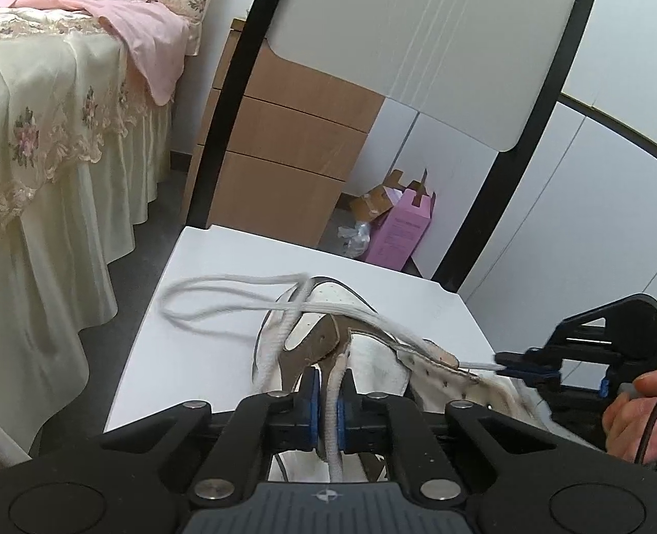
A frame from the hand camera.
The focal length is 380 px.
Ranking the white chair seat at pixel x=209, y=271 and the pink box at pixel x=404, y=229 by depth, the farther comes out as the pink box.
The floral cover at pixel x=24, y=147 sits 9.6 inches from the camera.
The estimated depth of the spot at pixel x=368, y=182 from the camera is 58.2 inches.
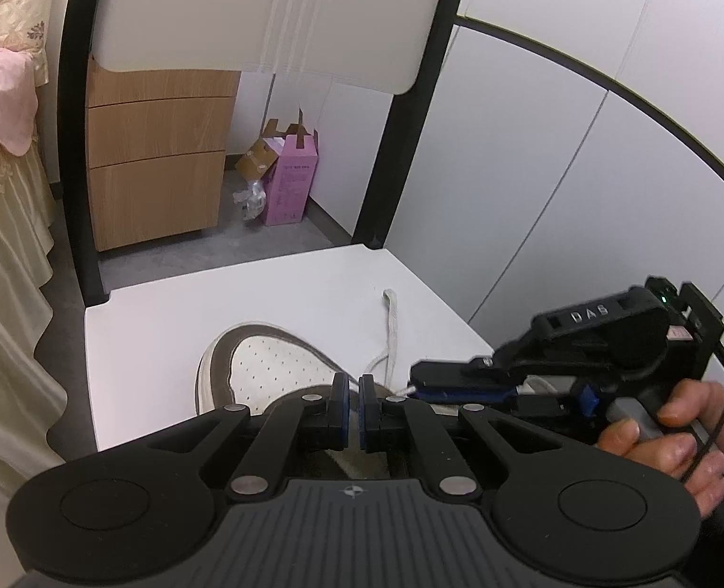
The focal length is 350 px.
Ranking the spot at pixel x=283, y=247 and the white table at pixel x=216, y=313 by depth, the farther comes out as the spot at pixel x=283, y=247.
The shoe at pixel x=268, y=370 sits 7.2 inches from the camera.
The estimated depth of the spot at pixel x=542, y=514 from the camera is 1.9 inches.
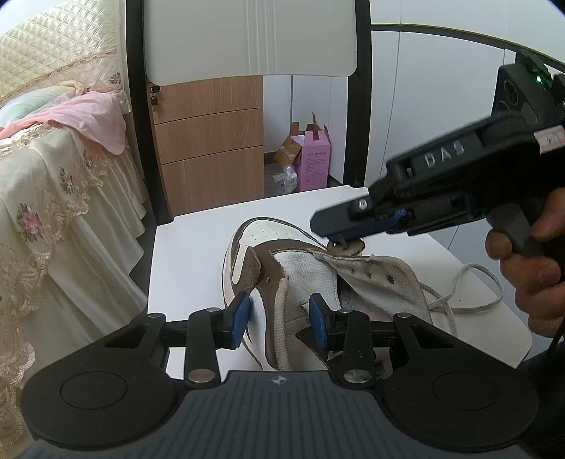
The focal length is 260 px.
Ranking the light-wood drawer cabinet at pixel x=212, y=141 and the pink cardboard box at pixel x=316, y=161 by depth, the farther comes out as the pink cardboard box.
The spot at pixel x=213, y=48 sits 10.2 inches from the camera.
The estimated depth of the spot at pixel x=392, y=295 from the camera is 5.4 inches.
